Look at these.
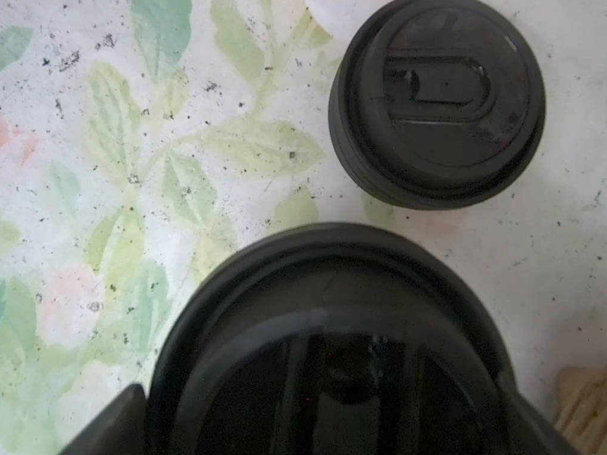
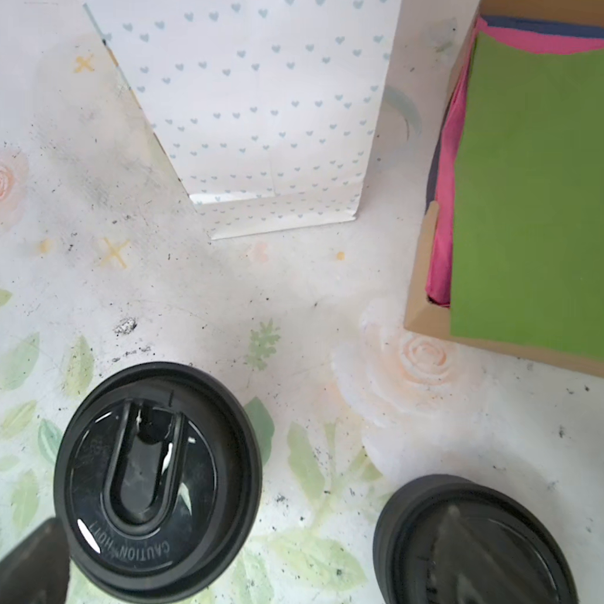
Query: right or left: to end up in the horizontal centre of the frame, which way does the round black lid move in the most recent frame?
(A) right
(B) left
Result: A
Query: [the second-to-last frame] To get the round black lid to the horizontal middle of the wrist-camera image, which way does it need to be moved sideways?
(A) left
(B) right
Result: A
